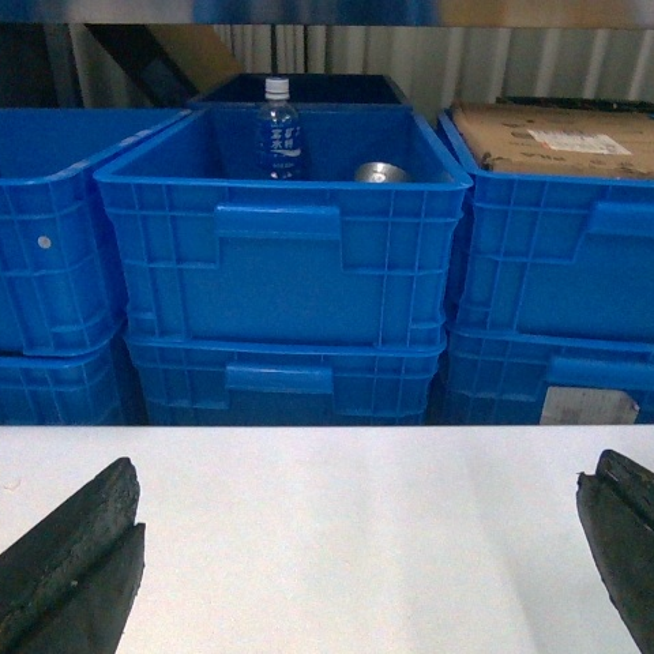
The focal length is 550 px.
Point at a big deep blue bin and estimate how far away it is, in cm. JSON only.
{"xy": [329, 259], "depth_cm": 47.5}
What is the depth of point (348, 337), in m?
0.518
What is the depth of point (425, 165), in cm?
60.6
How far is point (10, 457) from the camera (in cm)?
46.8
